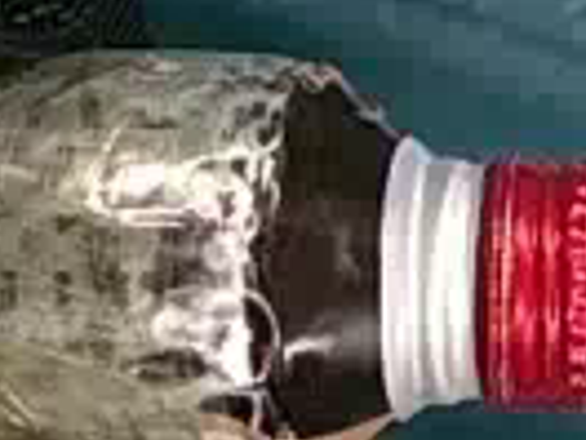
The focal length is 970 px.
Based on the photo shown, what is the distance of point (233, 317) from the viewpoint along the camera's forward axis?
0.15m

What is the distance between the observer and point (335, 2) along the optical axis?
315mm

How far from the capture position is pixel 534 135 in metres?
0.31

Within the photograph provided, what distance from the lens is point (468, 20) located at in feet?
1.04

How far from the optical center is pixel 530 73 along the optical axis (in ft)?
1.03
